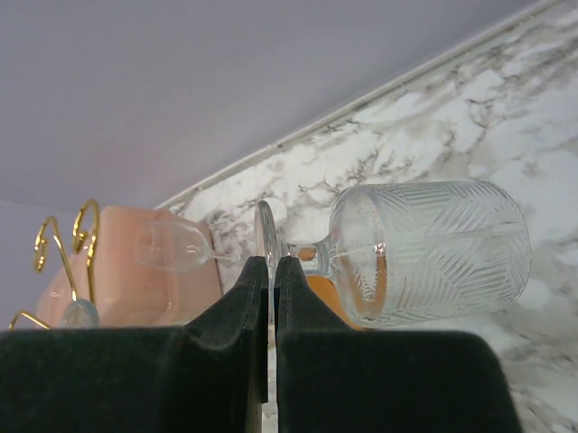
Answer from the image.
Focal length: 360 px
### Which one's further back, the point at 171,242 or the point at 534,403?
the point at 171,242

### Is the point at 86,264 nearer the camera than the point at 265,58, or is it the reverse?
the point at 265,58

### camera distance: the point at 433,88 less than the point at 228,319? (yes/no)
no

### Distance of the point at 104,128 from the lens, in cm?
59.5 cm

